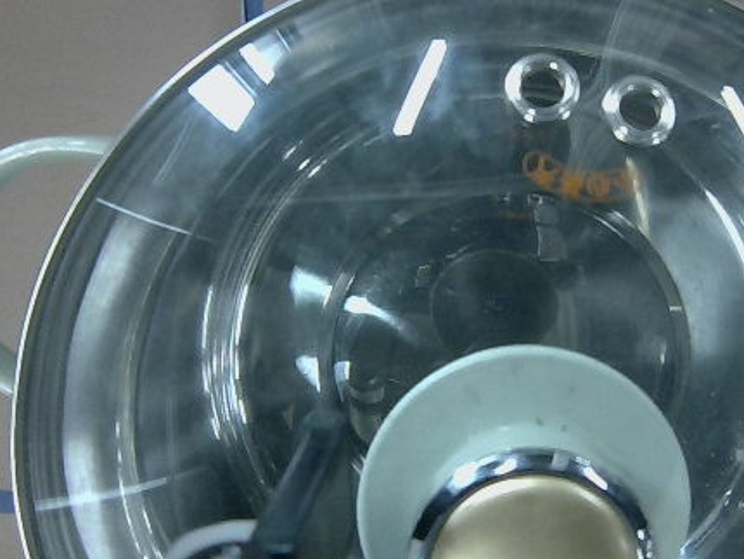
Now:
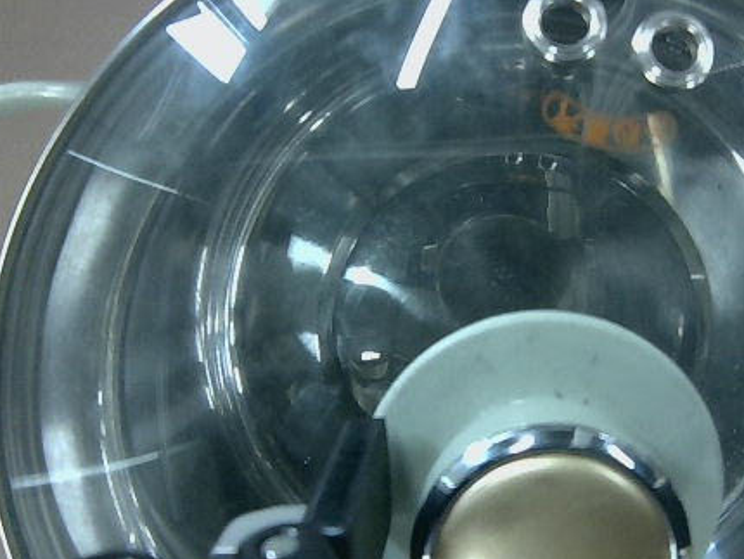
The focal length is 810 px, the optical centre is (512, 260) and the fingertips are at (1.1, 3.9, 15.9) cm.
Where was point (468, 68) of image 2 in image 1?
[457, 118]
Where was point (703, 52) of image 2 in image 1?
[666, 113]
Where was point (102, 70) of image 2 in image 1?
[129, 127]
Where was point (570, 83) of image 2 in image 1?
[547, 141]
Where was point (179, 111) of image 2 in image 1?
[196, 164]
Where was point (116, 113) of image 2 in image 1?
[139, 164]
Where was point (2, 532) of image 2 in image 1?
[26, 552]
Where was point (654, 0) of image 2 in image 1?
[626, 62]
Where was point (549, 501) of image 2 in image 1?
[530, 518]
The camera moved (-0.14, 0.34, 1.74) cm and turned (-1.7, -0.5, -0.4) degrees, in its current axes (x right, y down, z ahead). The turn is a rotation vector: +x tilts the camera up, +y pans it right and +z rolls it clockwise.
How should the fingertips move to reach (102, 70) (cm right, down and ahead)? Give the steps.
Same point in image 1: (129, 127)
Lens distortion: small
With the camera's turn undone = (129, 127) rotated by (1.7, 0.5, 0.4) degrees = (137, 100)
Parallax in x = 137 − 102 = 35 px
Pixels from centre = 137 − 512 = -375 px
Depth = (focal length × move right − pixels from centre × move ahead) ÷ parallax = (810 × (-0.14) − (-375) × 1.74) ÷ 35 = (-113.4 − (-652.5)) ÷ 35 = 539.1 ÷ 35 = 15.4 cm
Right of the camera = (x − centre x) × depth ÷ focal length = (102 − 512) × 15.4 ÷ 810 = -7.8 cm
Down from the camera = (y − centre y) × depth ÷ focal length = (70 − 260) × 15.4 ÷ 810 = -3.6 cm
From the fingertips = (right, down, depth) − fingertips = (-7.8, -3.6, 15.4) − (1.1, 3.9, 15.9) = (-8.9, -7.5, -0.5) cm
Between the fingers? no
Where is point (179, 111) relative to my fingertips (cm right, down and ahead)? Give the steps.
Same point in image 1: (196, 164)
Lens distortion: small
With the camera's turn undone = (196, 164) rotated by (1.7, 0.5, 0.4) degrees = (204, 138)
Parallax in y = 138 − 111 = 27 px
Pixels from centre = 138 − 260 = -122 px
Depth = (focal length × move down − pixels from centre × move ahead) ÷ parallax = (810 × 0.34 − (-122) × 1.74) ÷ 27 = (275.4 − (-212.28)) ÷ 27 = 487.68 ÷ 27 = 18.1 cm
Right of the camera = (x − centre x) × depth ÷ focal length = (179 − 512) × 18.1 ÷ 810 = -7.4 cm
Down from the camera = (y − centre y) × depth ÷ focal length = (111 − 260) × 18.1 ÷ 810 = -3.3 cm
From the fingertips = (right, down, depth) − fingertips = (-7.4, -3.3, 18.1) − (1.1, 3.9, 15.9) = (-8.5, -7.2, 2.2) cm
Between the fingers? no
